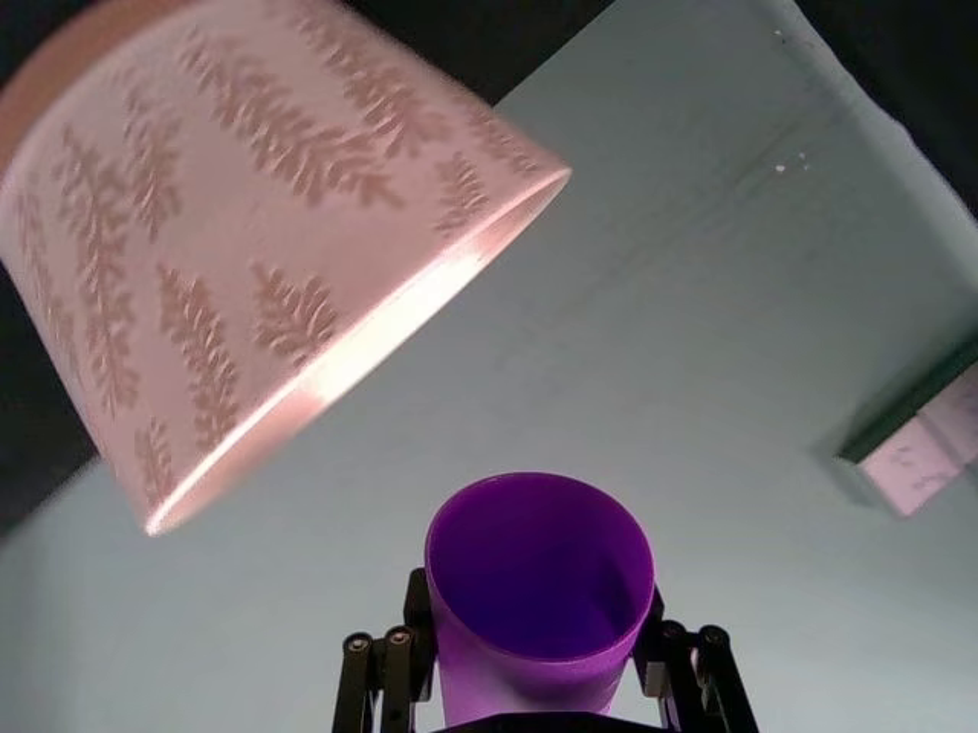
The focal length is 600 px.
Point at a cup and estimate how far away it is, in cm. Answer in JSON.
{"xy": [538, 564], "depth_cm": 15.7}
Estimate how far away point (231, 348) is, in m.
0.088
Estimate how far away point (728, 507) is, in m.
0.517
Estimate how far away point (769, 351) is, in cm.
51.1
